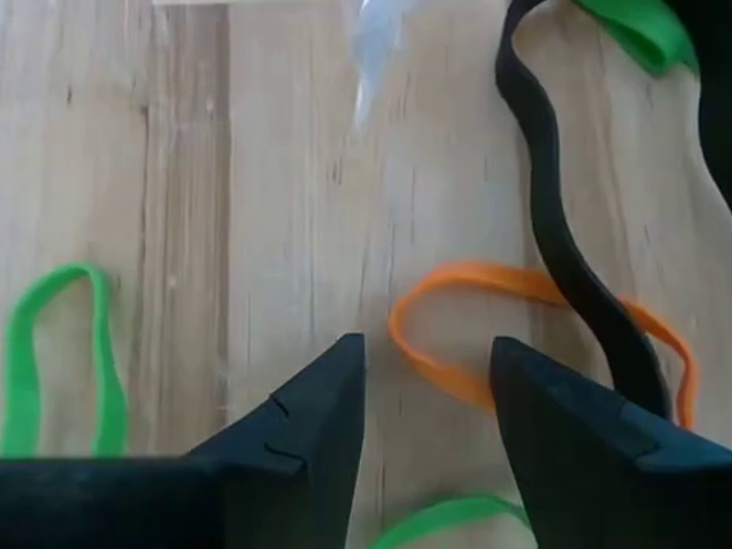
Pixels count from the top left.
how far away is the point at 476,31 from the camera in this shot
11.9 cm.
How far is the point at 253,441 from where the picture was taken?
6.2 cm.
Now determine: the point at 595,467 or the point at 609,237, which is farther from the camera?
The point at 609,237.
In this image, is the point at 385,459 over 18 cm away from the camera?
No.
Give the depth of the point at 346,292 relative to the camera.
11.2 cm.
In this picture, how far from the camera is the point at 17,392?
10.9 cm.
